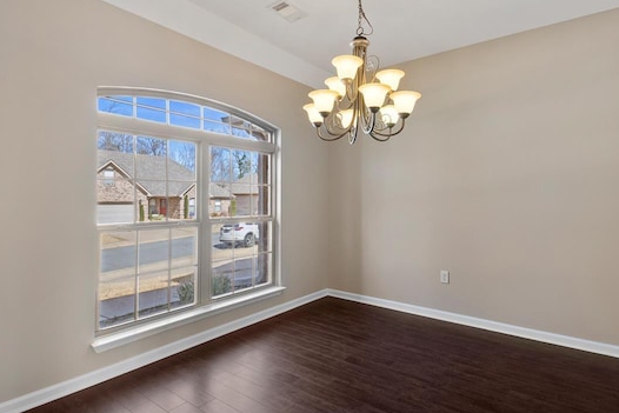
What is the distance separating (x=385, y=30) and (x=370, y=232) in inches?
90.5

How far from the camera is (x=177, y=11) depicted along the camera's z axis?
2806mm

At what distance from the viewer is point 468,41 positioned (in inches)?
136

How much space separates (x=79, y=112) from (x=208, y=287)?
1821mm

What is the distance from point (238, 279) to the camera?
3663 millimetres

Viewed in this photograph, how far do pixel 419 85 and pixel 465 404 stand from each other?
3.15m

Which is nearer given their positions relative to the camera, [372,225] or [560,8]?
[560,8]

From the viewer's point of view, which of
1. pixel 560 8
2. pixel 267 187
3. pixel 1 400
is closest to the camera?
pixel 1 400

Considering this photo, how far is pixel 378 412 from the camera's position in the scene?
220 centimetres

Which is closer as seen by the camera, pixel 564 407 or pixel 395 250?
pixel 564 407

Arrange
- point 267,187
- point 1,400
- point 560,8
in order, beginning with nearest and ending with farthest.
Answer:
point 1,400
point 560,8
point 267,187

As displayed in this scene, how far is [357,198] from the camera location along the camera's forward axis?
4.43 m

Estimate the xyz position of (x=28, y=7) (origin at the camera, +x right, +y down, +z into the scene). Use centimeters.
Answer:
(-177, -125, 211)

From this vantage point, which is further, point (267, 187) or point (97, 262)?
point (267, 187)

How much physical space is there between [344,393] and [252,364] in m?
0.79

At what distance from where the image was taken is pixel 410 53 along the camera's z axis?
3787mm

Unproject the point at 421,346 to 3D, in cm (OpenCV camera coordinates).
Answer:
(100, 124, 314)

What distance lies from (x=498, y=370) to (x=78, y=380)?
3.04 metres

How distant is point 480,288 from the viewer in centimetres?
355

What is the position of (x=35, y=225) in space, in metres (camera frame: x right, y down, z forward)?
(-1.73, 0.12, 2.19)

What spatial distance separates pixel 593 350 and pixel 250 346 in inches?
117

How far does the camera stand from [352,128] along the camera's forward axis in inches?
92.8

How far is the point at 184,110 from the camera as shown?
10.1ft
